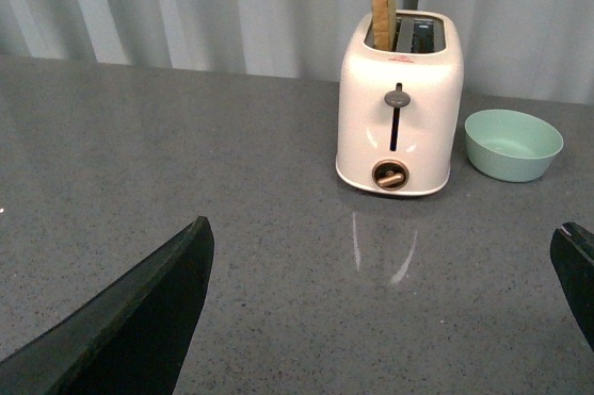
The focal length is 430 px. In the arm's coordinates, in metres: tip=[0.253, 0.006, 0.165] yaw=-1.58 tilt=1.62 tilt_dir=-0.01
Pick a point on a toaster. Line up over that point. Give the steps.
Toaster: at (399, 94)
Spot straight below the gripper: below the image
Offset right in the image ≈ 0.047 m
Offset up in the image ≈ 0.290 m
Image right, in the arm's axes = (cos(yaw), sin(yaw)) = (cos(-1.58), sin(-1.58)) = (-0.009, -1.000)
Image up, in the arm's axes = (-sin(yaw), cos(yaw)) = (1.000, -0.009)
Move = offset right * image right + offset up * image up = 0.047 * (-0.009, -1.000) + 0.290 * (1.000, -0.009) = (0.290, -0.050) m
New position = tip + move = (0.253, 0.006) + (0.290, -0.050) = (0.543, -0.044) m
Distance to move = sqrt(0.290^2 + (-0.050)^2) = 0.294 m
Lined up before moving (within 0.02 m)? 0.294 >= 0.02, so no
